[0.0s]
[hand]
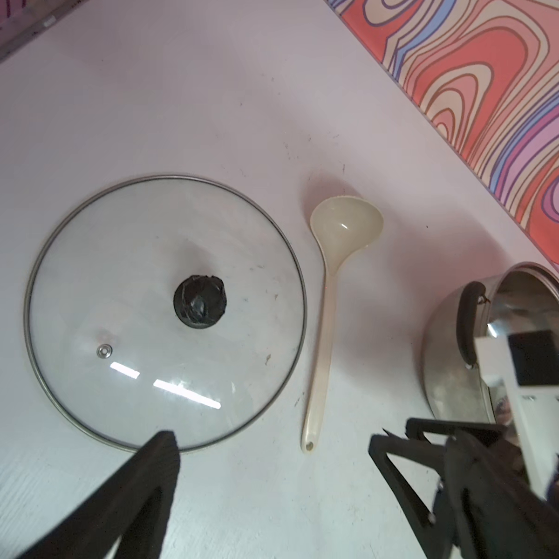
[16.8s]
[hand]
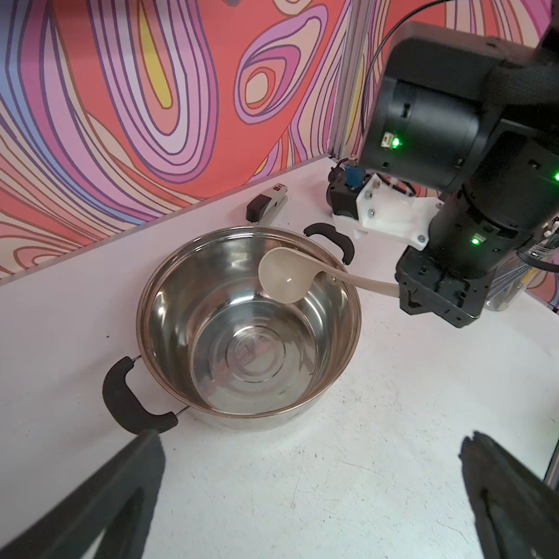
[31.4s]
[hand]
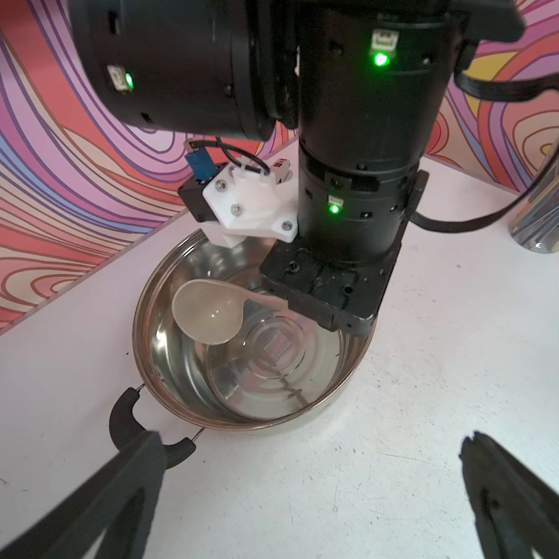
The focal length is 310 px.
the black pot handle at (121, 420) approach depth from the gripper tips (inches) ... 4.8
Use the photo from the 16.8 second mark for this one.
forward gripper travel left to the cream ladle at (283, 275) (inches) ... 14.0
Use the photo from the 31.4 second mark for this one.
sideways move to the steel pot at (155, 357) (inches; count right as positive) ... -6.3
